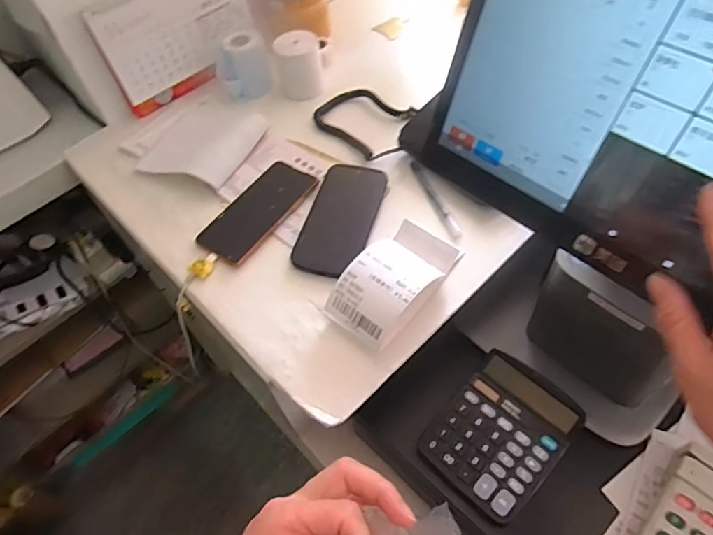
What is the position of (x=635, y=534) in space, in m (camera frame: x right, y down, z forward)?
(0.264, 0.252, 0.473)

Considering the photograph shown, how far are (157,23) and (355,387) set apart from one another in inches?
23.62

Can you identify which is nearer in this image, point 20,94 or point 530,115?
point 530,115

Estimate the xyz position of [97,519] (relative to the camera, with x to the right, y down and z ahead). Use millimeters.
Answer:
(-685, 667, 1308)

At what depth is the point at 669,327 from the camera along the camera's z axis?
286 mm

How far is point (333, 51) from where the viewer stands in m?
0.817

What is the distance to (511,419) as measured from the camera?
53.2cm

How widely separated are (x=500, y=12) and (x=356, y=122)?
1.135 ft

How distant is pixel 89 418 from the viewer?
120.8cm

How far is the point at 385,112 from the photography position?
0.736 m

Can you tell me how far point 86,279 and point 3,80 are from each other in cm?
38.7

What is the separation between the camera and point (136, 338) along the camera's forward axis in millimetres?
1091

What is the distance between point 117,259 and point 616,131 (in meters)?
0.869

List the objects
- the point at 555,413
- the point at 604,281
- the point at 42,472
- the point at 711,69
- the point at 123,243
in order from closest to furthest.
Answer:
the point at 711,69 → the point at 604,281 → the point at 555,413 → the point at 123,243 → the point at 42,472

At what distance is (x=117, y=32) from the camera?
682mm

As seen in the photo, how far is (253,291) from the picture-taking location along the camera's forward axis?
1.872 ft

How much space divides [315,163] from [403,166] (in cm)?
12.3

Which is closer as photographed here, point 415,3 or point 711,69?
point 711,69

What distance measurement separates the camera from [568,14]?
355 mm

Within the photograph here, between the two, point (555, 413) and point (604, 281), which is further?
point (555, 413)

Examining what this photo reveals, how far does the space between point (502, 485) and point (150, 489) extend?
1205 millimetres

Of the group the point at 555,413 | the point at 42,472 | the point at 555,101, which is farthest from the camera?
the point at 42,472

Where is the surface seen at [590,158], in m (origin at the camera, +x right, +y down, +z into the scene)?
(0.178, -0.083, 0.378)
